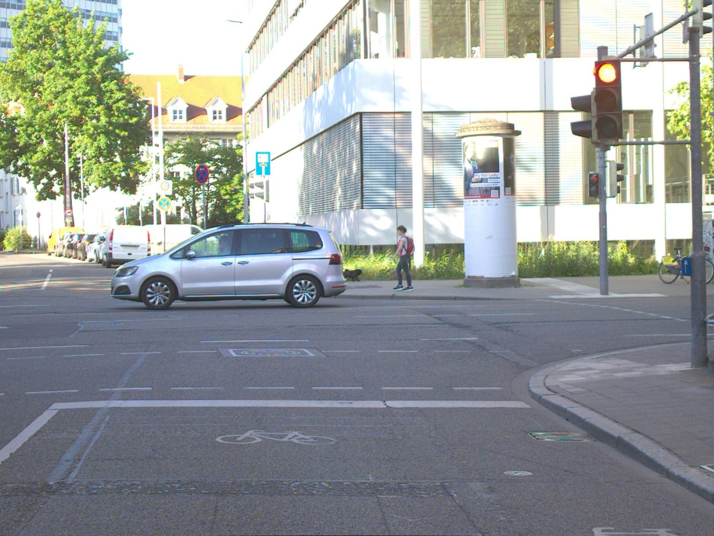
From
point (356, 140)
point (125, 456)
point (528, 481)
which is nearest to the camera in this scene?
point (528, 481)

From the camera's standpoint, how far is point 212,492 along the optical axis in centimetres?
921

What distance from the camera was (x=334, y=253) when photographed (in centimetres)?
3086

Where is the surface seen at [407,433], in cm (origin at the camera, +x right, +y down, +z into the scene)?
(40, 129, 1210)

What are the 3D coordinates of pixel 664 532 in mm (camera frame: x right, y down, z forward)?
(1640, 1400, 8177)

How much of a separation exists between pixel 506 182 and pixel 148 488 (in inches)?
1179

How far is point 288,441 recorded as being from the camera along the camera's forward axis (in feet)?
37.6

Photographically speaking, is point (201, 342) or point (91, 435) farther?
point (201, 342)

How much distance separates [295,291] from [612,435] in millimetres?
19081

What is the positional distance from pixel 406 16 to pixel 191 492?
4165 centimetres

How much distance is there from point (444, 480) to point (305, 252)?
21200 mm

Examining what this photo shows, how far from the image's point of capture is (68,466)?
1012cm

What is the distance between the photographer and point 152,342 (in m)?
20.9

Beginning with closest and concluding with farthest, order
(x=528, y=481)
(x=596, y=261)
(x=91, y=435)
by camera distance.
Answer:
(x=528, y=481) → (x=91, y=435) → (x=596, y=261)

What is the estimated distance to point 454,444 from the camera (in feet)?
37.7

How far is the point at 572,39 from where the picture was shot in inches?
1981

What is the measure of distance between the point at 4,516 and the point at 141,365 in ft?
29.3

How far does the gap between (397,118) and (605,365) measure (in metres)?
32.7

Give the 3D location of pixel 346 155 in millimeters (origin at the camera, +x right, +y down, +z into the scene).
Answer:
(-383, -4088, 55980)

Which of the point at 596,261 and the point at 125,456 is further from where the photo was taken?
the point at 596,261

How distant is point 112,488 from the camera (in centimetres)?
925

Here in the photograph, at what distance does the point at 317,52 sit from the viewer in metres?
65.2
